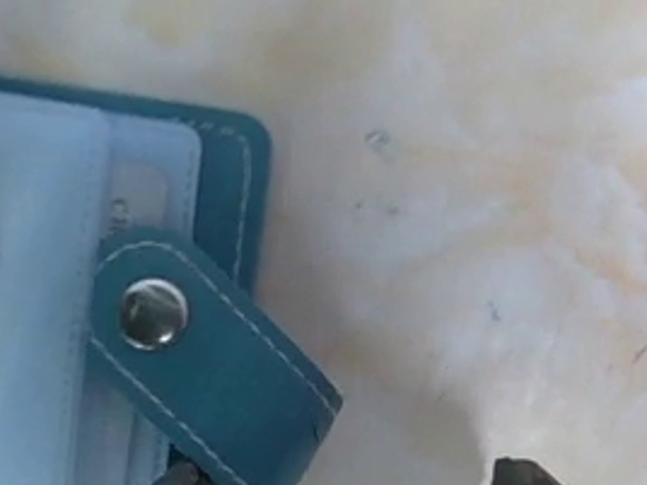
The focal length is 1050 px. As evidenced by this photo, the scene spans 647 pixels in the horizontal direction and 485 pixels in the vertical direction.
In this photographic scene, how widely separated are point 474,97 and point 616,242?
0.032 m

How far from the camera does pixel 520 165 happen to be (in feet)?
0.523

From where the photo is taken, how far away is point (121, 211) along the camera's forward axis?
0.146m

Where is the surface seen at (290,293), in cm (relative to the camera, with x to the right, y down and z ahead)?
(-0.5, 0.8, 15.6)

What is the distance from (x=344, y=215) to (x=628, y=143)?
4.6cm

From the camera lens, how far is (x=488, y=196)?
0.159 m

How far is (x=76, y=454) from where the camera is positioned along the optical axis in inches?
5.60

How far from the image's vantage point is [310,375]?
0.143 meters

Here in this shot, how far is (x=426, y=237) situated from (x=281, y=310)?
0.080 feet

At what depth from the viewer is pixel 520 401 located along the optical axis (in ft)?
0.526

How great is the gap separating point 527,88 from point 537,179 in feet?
0.046

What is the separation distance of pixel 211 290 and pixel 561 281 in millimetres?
56

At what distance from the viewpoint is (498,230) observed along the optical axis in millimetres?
159

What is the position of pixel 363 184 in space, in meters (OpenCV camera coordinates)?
(0.006, -0.008, 0.157)

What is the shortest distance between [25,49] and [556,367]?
9.1 cm

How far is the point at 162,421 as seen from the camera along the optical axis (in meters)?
0.139

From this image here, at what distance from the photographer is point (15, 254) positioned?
0.467ft

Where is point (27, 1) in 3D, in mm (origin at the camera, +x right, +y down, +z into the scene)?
(-41, -33, 152)
